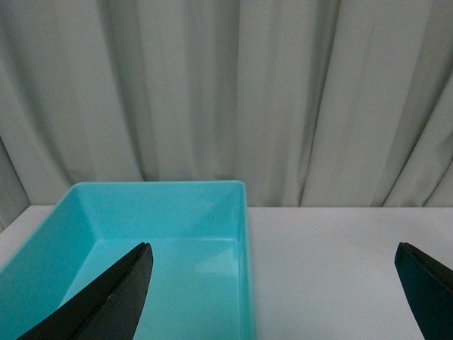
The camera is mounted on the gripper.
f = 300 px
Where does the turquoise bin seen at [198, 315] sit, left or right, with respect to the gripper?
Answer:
left
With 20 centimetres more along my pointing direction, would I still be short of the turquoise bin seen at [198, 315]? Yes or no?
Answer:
no
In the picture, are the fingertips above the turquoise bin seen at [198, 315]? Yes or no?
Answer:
yes
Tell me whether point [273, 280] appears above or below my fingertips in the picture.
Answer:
below
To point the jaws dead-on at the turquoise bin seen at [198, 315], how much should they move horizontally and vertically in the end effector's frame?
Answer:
left by 6.1 centimetres / down by 24.8 centimetres
